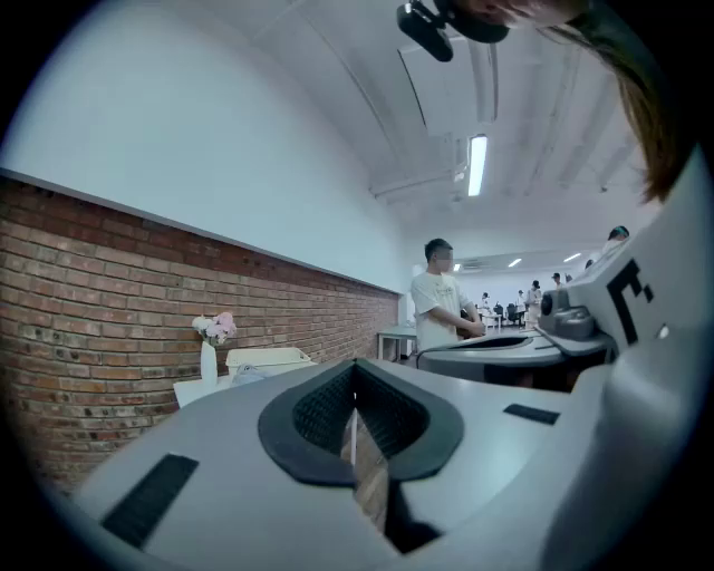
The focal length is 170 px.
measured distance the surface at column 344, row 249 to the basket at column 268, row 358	1.08 meters
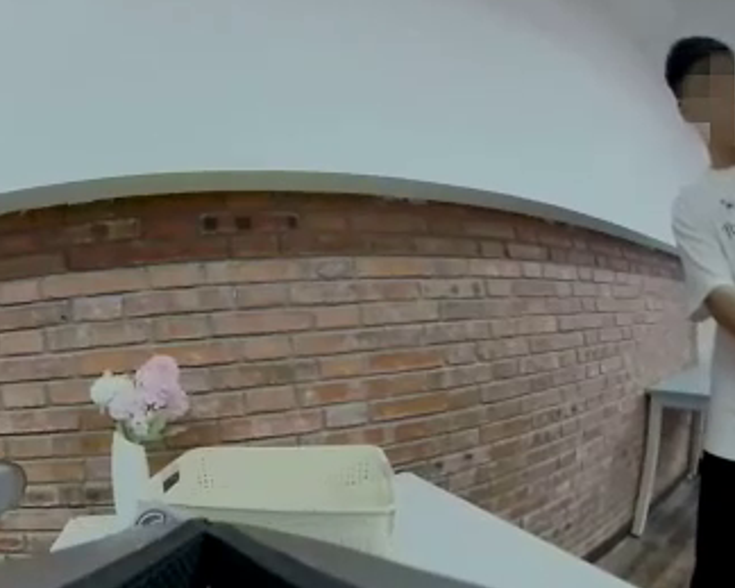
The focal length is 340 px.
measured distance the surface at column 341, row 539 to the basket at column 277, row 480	0.26 meters
